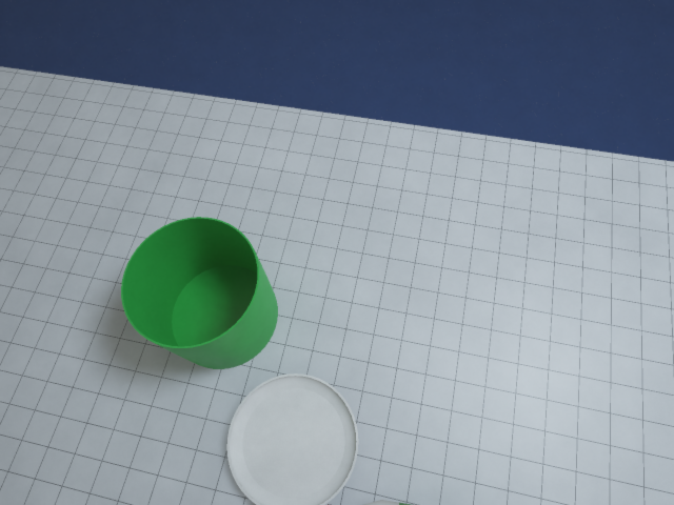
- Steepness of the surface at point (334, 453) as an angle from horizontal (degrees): 0
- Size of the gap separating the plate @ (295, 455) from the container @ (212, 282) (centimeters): 3.1
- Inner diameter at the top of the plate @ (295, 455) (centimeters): 12.9
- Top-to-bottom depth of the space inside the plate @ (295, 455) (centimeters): 0.8
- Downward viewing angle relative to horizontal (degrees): 67
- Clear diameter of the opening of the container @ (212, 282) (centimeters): 12.6
